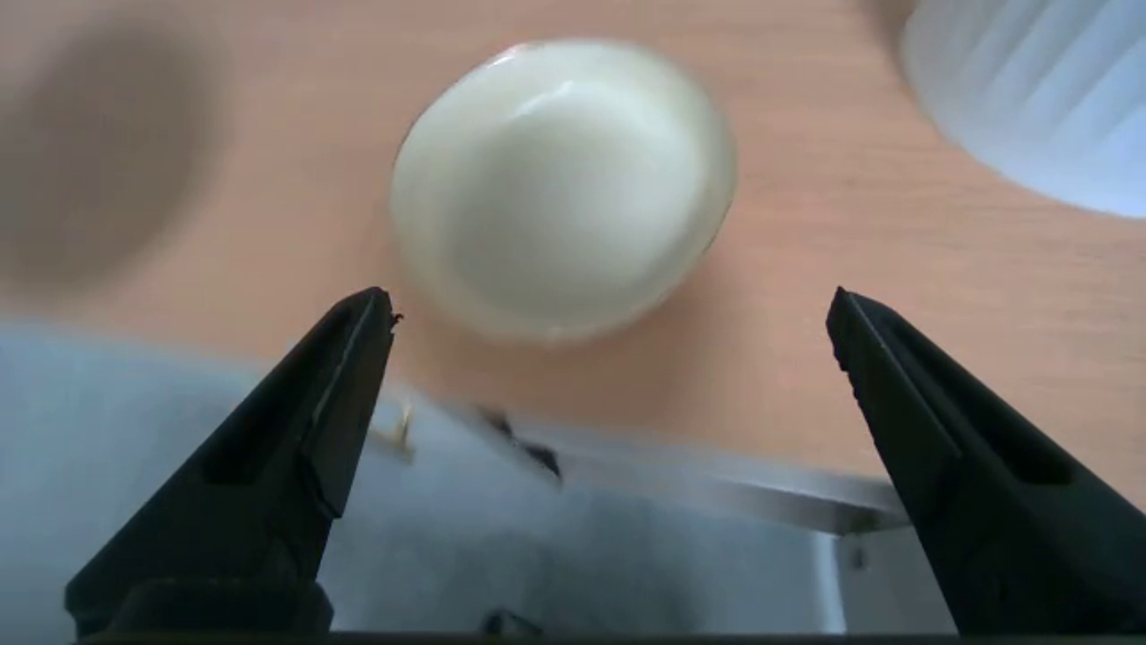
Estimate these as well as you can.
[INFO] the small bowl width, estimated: 0.15 m
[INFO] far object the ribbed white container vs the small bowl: the small bowl
